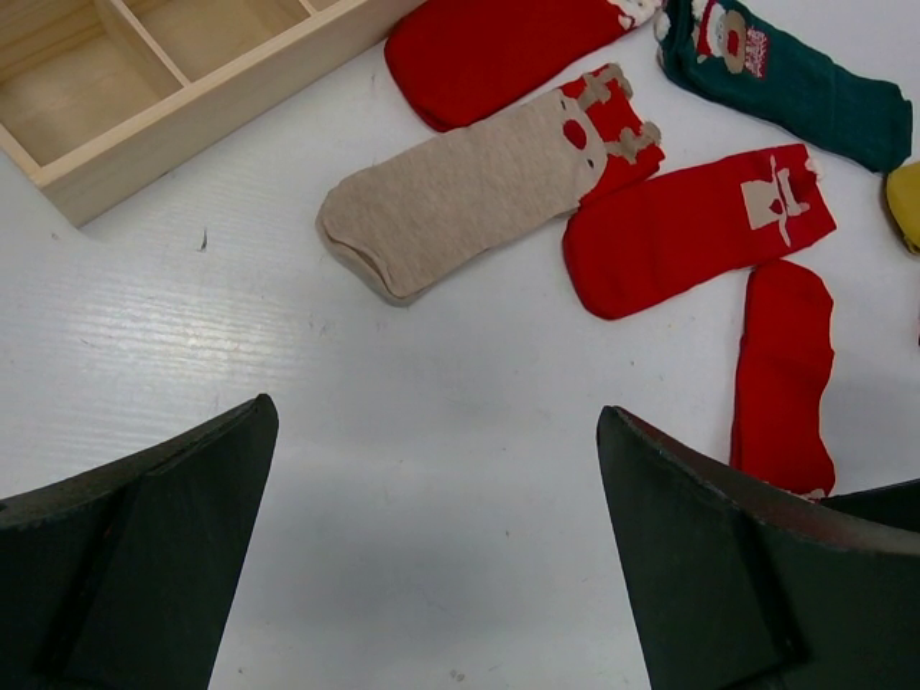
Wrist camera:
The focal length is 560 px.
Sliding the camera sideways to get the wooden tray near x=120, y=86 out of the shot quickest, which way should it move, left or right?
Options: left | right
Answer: right
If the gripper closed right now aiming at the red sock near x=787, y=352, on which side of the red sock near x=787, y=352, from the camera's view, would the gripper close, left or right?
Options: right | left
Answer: left
